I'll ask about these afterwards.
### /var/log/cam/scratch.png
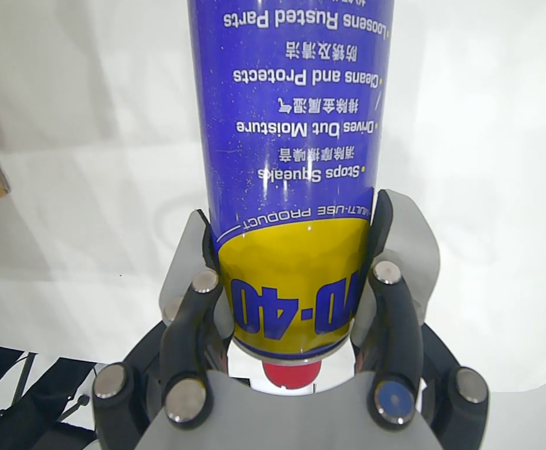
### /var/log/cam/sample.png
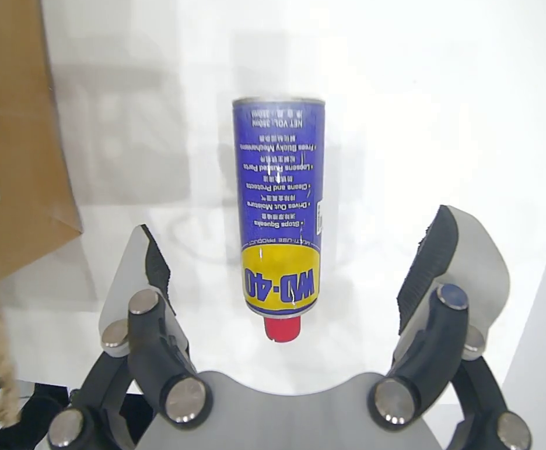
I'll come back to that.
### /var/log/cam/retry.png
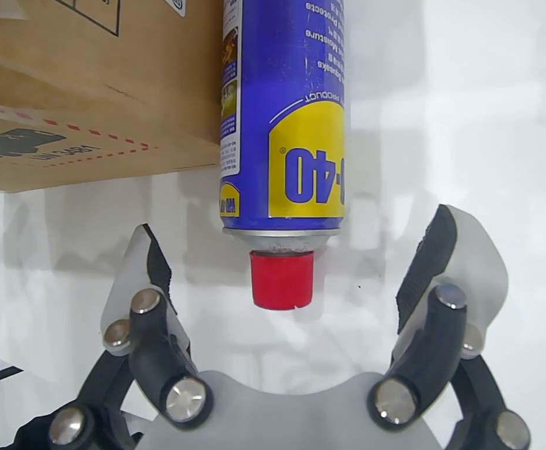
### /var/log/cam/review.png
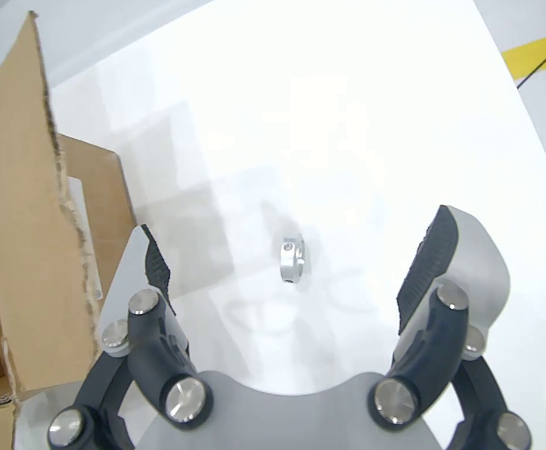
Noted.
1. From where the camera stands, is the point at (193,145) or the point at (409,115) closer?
the point at (409,115)
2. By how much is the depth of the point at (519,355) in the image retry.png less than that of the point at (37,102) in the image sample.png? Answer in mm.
74 mm
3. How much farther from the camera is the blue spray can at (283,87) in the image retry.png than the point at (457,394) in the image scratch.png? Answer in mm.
49 mm
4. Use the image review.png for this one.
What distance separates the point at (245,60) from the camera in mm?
~324 mm
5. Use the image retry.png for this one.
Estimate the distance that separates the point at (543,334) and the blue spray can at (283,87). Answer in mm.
~184 mm
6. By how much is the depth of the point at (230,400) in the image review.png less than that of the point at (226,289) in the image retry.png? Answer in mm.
150 mm
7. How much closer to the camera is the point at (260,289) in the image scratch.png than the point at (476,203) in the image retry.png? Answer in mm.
49 mm
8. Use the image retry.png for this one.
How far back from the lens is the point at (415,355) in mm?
~68 mm
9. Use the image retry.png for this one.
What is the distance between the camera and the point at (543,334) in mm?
~136 mm
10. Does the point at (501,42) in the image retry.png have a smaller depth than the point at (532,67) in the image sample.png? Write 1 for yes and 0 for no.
1
